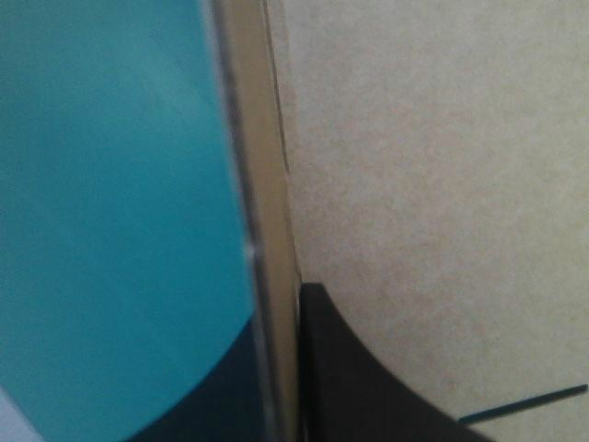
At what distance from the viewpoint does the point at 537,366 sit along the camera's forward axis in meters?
0.227

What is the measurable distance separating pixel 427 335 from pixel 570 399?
0.234 ft

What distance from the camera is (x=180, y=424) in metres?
0.062

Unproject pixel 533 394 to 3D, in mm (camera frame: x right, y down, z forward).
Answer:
(121, 98, 230)

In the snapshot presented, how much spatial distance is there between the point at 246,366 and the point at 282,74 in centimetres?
18.0

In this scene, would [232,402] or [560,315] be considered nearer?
[232,402]

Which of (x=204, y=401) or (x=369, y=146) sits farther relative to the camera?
(x=369, y=146)

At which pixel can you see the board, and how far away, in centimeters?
(441,185), 22.3 centimeters

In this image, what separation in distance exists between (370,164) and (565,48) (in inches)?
3.81

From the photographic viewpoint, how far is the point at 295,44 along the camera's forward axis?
0.227 meters

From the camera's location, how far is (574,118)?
0.201m

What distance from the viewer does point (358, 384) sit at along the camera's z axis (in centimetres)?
7.3

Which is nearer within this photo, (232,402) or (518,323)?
(232,402)

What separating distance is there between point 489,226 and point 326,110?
0.097m

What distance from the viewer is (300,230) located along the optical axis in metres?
0.250

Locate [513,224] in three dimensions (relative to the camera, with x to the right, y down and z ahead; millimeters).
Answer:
(105, 12, 217)

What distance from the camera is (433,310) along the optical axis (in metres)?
0.238

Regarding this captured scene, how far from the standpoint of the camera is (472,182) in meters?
0.219
